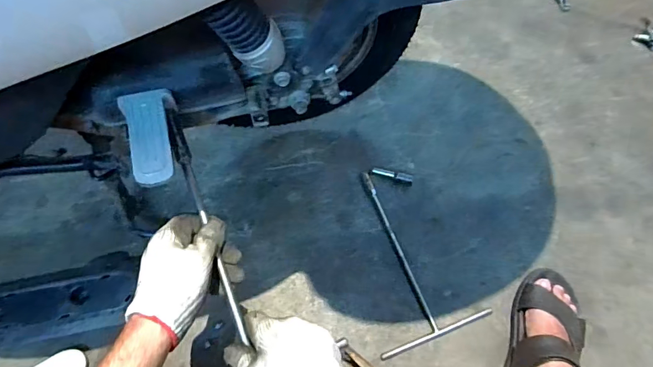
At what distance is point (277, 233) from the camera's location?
0.73 meters

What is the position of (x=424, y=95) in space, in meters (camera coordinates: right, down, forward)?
(0.199, -0.179, 0.844)

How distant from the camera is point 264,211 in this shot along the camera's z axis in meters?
0.74

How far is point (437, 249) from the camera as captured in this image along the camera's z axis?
2.382 feet

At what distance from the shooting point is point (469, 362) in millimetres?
658

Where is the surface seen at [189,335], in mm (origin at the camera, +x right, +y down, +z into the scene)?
(-218, 243, 659)

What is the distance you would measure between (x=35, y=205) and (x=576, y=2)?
1252 mm

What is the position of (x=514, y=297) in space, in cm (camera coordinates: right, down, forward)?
(31.3, 19.0, 68.6)

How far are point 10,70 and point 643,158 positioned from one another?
1060 millimetres

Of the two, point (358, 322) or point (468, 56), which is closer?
point (358, 322)

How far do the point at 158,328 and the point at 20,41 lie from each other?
35.7 centimetres

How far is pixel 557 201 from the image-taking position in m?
0.77

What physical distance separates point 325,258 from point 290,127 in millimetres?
255

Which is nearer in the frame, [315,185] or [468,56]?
[315,185]

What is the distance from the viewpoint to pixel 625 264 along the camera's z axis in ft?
2.43

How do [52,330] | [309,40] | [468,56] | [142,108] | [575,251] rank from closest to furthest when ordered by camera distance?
[142,108] < [309,40] < [52,330] < [575,251] < [468,56]

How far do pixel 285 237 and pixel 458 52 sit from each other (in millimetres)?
574

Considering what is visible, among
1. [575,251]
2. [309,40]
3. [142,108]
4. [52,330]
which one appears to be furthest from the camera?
[575,251]

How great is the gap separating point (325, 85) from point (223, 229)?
0.24m

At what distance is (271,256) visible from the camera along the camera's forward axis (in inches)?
27.88

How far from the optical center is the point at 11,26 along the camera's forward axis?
44.8 cm

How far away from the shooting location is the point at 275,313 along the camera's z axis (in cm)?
67.4

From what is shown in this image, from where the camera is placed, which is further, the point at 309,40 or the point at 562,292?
the point at 562,292
